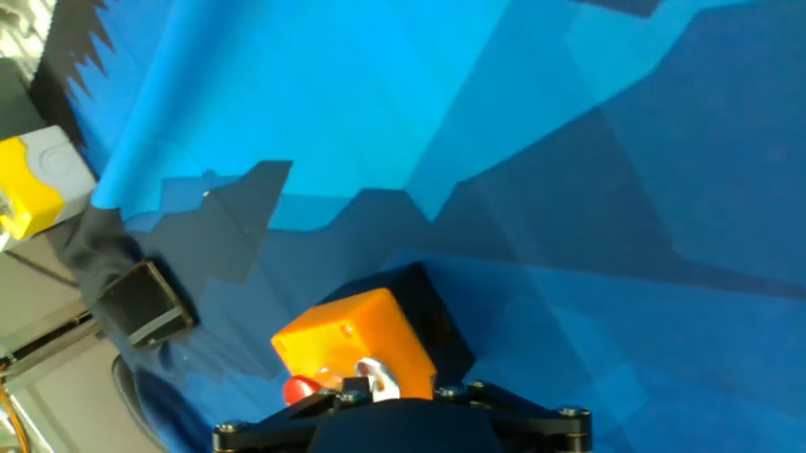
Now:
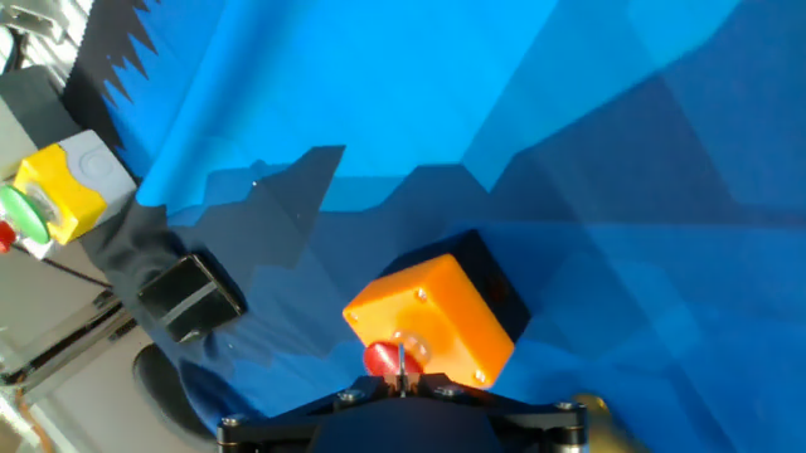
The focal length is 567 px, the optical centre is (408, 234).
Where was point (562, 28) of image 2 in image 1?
[502, 54]
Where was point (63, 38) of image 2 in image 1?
[30, 32]
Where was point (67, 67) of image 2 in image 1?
[34, 61]
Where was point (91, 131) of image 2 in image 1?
[56, 127]
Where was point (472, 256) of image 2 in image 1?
[412, 291]
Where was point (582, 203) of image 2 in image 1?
[523, 243]
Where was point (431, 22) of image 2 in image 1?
[373, 38]
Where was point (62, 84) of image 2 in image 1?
[29, 79]
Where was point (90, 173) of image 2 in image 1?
[49, 169]
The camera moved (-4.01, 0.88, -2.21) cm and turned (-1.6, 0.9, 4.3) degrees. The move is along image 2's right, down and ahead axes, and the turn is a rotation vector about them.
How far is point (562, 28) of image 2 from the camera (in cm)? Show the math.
In image 1: (502, 54)
Lens distortion: small
Without the rotation = (502, 54) rotated by (1.6, -0.9, -4.3) degrees = (479, 31)
Parallax in x = 479 − 562 = -83 px
Pixels from centre = 479 − 408 = 71 px
Depth = (focal length × move right − pixels from centre × move ahead) / parallax = (567 × (-4.01) − 71 × (-2.21)) / (-83) = (-2273.67 − (-156.91)) / (-83) = -2116.76 / (-83) = 25.5 cm
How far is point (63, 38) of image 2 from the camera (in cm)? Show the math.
In image 1: (30, 32)
Lens distortion: small
Without the rotation = (30, 32) rotated by (1.6, -0.9, -4.3) degrees = (-2, 42)
Parallax in x = -2 − 63 = -65 px
Pixels from centre = -2 − 408 = -410 px
Depth = (focal length × move right − pixels from centre × move ahead) / parallax = (567 × (-4.01) − (-410) × (-2.21)) / (-65) = (-2273.67 − 906.1) / (-65) = -3179.77 / (-65) = 48.9 cm
